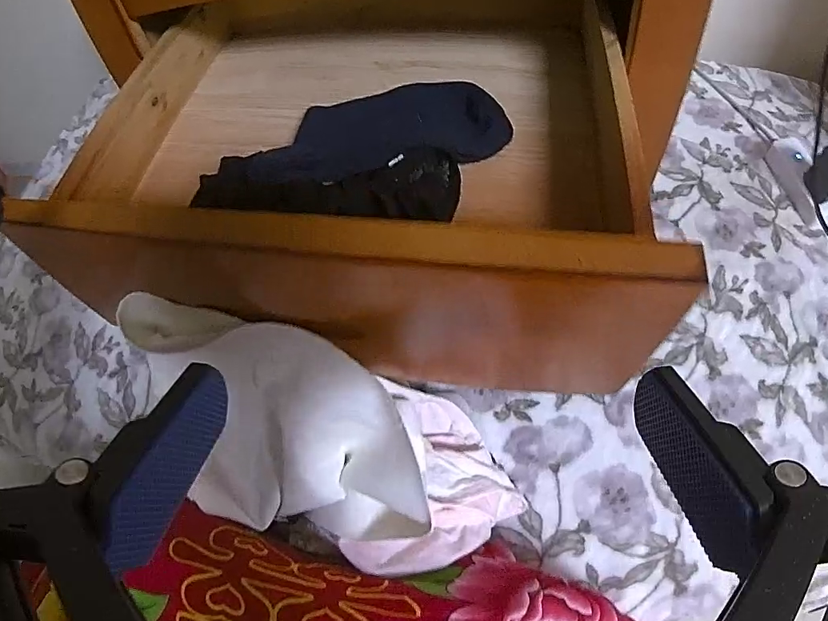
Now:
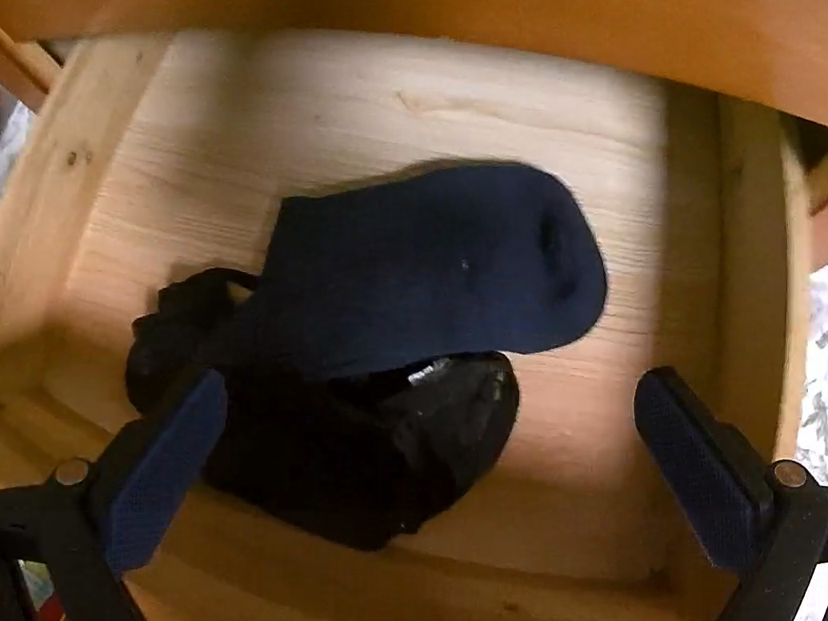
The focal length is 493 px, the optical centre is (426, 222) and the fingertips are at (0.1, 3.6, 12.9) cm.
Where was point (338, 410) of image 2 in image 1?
[343, 191]
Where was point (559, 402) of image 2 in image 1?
[490, 198]
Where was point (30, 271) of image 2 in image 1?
[119, 161]
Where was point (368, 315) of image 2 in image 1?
[361, 149]
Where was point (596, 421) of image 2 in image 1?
[515, 206]
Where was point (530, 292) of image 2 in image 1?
[463, 132]
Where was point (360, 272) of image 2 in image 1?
[355, 127]
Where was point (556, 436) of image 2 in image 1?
[489, 214]
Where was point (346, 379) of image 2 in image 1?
[348, 180]
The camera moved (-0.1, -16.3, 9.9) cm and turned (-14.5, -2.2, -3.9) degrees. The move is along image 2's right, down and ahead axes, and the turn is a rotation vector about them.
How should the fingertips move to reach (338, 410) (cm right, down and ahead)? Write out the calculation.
In image 1: (343, 191)
Lens distortion: small
With the camera's turn undone = (343, 191) rotated by (14.5, 2.2, 3.9) degrees = (365, 56)
Shift in y = 56 − 410 = -354 px
Pixels from centre = 56 − 222 = -166 px
Depth = (focal length × move down − pixels from centre × move ahead) / shift = (493 × (-16.3) − (-166) × 9.9) / (-354) = (-8035.9 − (-1643.4)) / (-354) = -6392.5 / (-354) = 18.1 cm
Right of the camera ≈ -3.5 cm
Down from the camera ≈ 7.4 cm
Offset = (right, down, depth) − fingertips = (-3.5, 7.4, 18.1) − (0.1, 3.6, 12.9) = (-3.6, 3.8, 5.2) cm
Between the fingers? no
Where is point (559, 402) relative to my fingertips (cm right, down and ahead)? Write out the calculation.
In image 1: (490, 198)
Lens distortion: noticeable, but triangulation still works here
With the camera's turn undone = (490, 198) rotated by (14.5, 2.2, 3.9) degrees = (519, 74)
Shift in y = 74 − 402 = -328 px
Pixels from centre = 74 − 222 = -148 px
Depth = (focal length × move down − pixels from centre × move ahead) / shift = (493 × (-16.3) − (-148) × 9.9) / (-328) = (-8035.9 − (-1465.2)) / (-328) = -6570.7 / (-328) = 20.0 cm
Right of the camera ≈ 5.8 cm
Down from the camera ≈ 7.9 cm
Offset = (right, down, depth) − fingertips = (5.8, 7.9, 20.0) − (0.1, 3.6, 12.9) = (5.7, 4.3, 7.1) cm
Between the fingers? no
